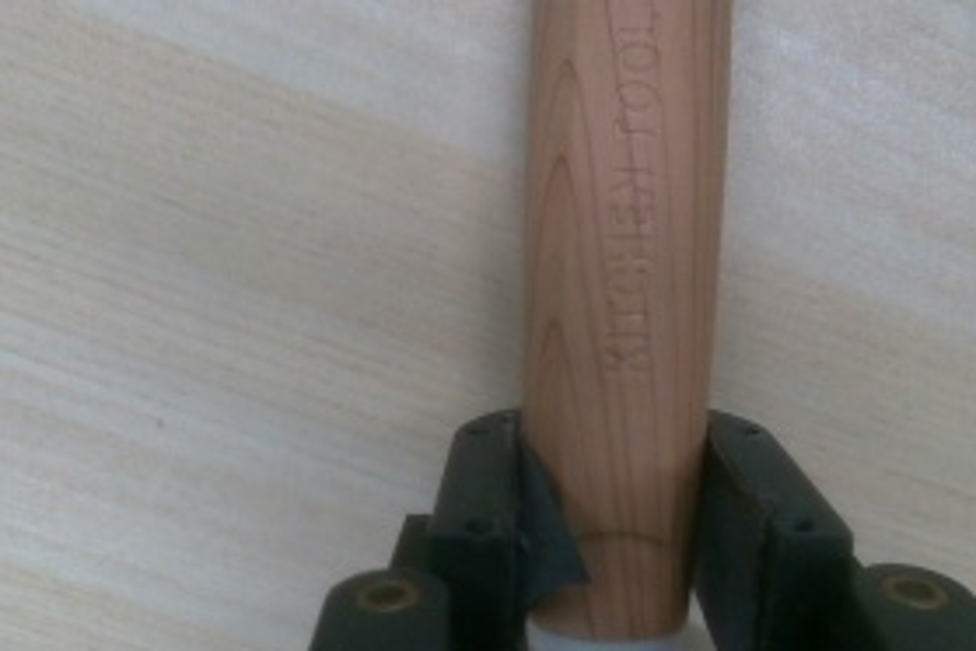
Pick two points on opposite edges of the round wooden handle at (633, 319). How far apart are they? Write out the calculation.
True span ≈ 2.2 cm
Edge pixels: (527, 314), (713, 323)
Span in pixels = sqrt((713 - 527)^2 + (323 - 314)^2) = 186 px
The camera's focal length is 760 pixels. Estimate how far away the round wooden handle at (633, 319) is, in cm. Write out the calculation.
Depth = focal length * true span / span in pixels = 760 * 2.2 / 186 = 9.0 cm
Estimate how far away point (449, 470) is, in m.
0.088
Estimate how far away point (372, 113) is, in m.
0.114
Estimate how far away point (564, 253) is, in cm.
8.6
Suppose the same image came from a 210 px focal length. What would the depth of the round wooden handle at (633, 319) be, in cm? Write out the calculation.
Depth = focal length * true span / span in pixels = 210 * 2.2 / 186 = 2.5 cm
